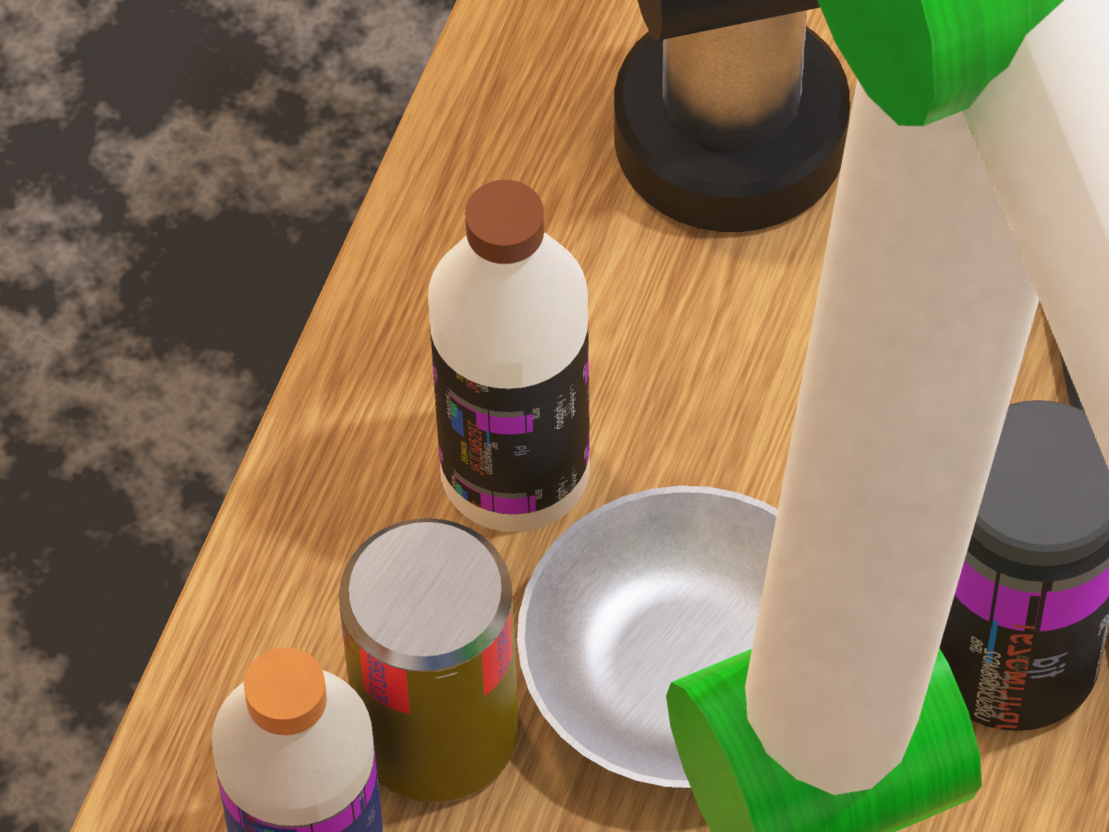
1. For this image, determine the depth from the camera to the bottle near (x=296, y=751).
1.58 m
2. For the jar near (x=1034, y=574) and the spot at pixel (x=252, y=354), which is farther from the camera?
The spot at pixel (x=252, y=354)
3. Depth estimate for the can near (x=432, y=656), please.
1.60 m
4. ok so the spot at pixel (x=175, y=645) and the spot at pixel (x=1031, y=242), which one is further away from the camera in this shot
The spot at pixel (x=175, y=645)
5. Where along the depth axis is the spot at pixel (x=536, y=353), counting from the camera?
1.66 m
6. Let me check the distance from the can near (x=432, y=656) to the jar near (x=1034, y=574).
0.23 m
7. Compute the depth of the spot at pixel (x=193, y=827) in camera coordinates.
1.70 m
